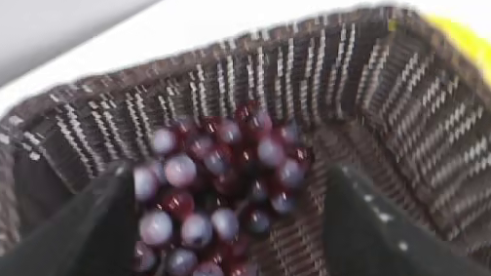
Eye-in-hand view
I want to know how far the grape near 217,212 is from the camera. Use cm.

34.0

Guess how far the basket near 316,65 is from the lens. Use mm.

364

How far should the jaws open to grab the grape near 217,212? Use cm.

1.6

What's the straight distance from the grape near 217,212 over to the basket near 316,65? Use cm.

13.0

